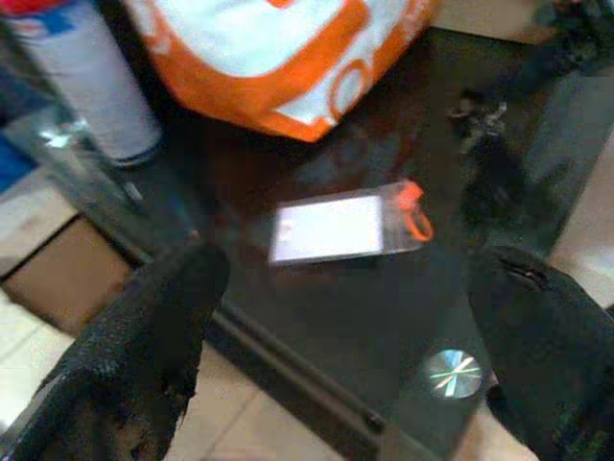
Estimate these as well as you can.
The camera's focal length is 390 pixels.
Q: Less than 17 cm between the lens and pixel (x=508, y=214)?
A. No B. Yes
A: A
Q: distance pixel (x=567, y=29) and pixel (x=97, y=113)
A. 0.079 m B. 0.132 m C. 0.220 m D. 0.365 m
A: D
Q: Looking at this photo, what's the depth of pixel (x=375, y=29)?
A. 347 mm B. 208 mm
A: A
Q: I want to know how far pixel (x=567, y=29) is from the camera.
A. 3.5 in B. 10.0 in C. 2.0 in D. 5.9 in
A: B
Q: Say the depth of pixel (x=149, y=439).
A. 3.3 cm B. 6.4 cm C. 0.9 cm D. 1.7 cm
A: B
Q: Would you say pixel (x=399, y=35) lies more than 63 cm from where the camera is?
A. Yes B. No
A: B
